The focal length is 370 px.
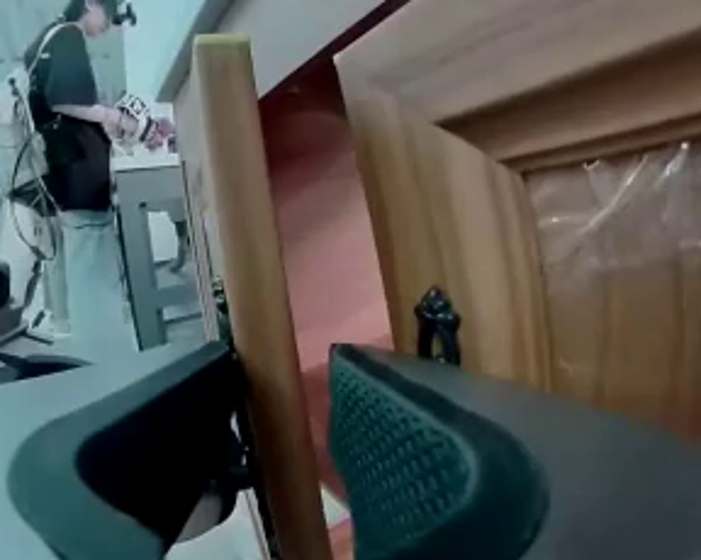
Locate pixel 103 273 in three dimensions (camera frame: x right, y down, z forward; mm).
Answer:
(-735, 20, 979)

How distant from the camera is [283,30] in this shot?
0.465 feet

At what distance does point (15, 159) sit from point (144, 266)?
0.589m

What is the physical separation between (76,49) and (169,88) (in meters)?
0.922

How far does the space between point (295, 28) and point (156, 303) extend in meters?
0.823

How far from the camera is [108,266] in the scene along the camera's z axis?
0.982m

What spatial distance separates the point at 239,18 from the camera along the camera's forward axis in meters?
0.169

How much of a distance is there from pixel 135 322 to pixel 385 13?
2.924 ft

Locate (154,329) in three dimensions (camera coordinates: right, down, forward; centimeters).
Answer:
(-45.3, 13.8, 81.9)

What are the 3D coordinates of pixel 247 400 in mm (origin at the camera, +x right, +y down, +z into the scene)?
(-29, 36, 109)

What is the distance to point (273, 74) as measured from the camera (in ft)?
0.528

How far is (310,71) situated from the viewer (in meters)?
0.145

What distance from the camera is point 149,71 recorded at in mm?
2457

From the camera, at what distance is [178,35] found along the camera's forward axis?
0.217 metres

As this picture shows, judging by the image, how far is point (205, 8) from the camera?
0.574 feet

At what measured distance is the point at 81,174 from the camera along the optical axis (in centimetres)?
87.6
